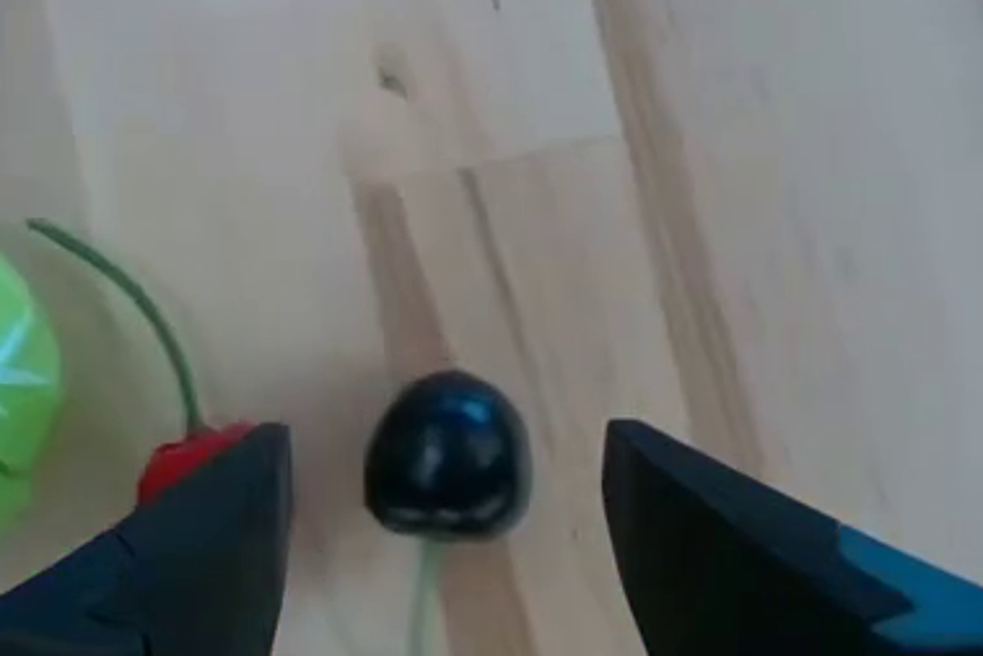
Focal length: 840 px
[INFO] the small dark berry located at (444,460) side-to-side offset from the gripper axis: 1 millimetre left
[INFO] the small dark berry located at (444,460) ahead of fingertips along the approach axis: 7 millimetres
